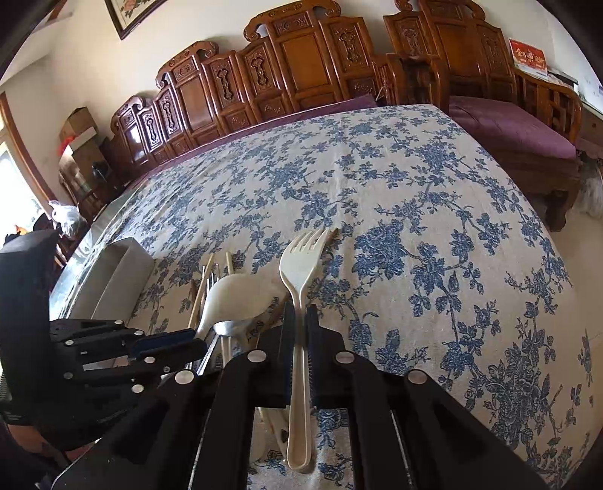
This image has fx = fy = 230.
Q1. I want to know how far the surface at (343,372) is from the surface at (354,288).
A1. 116 millimetres

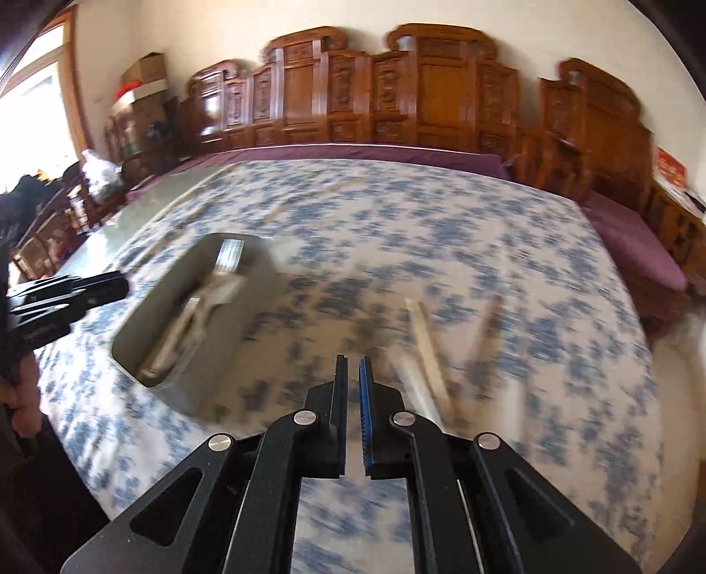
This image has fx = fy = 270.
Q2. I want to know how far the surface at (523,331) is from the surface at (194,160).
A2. 1914 millimetres

